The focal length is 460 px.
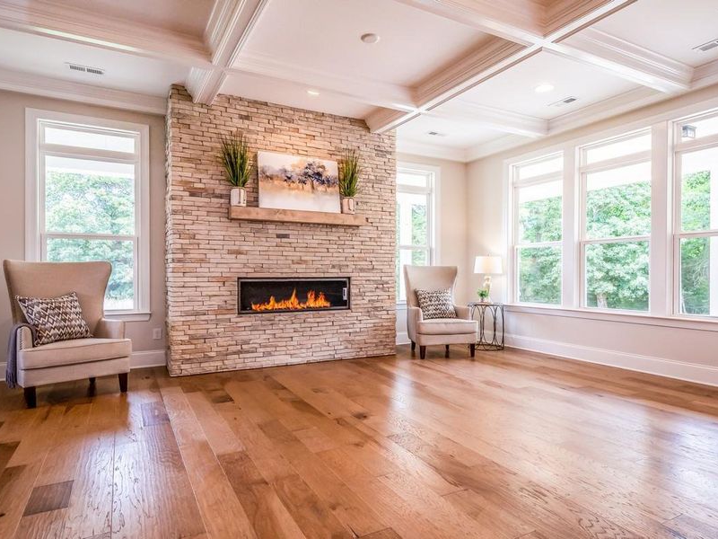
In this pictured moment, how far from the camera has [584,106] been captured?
5044 millimetres

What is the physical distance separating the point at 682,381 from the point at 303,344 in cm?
373

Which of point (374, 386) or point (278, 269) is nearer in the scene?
point (374, 386)

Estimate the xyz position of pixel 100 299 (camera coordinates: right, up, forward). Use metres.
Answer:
(-2.41, -0.28, 4.36)

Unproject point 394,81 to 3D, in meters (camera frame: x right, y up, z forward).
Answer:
(0.35, 1.84, 4.50)

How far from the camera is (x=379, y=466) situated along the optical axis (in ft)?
7.71

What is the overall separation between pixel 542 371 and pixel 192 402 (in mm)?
3282

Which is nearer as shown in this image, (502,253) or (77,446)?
(77,446)

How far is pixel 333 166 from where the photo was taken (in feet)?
17.5

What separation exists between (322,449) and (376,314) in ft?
10.1

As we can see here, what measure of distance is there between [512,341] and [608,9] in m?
4.22

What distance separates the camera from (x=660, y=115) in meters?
4.52

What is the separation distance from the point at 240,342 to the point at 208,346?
321mm

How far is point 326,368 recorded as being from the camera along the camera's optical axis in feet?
15.8

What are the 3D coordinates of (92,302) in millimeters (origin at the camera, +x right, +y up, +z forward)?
(-2443, -301, 4310)

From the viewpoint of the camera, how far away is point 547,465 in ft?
7.68

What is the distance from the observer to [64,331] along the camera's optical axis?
3858 mm

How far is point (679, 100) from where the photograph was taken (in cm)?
436

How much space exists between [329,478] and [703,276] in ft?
13.2

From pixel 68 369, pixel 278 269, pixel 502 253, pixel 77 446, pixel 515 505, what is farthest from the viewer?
pixel 502 253

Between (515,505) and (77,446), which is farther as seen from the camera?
(77,446)

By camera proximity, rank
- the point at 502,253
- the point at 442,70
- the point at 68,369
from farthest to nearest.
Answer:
the point at 502,253 > the point at 442,70 > the point at 68,369

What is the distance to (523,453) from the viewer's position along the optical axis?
98.9 inches
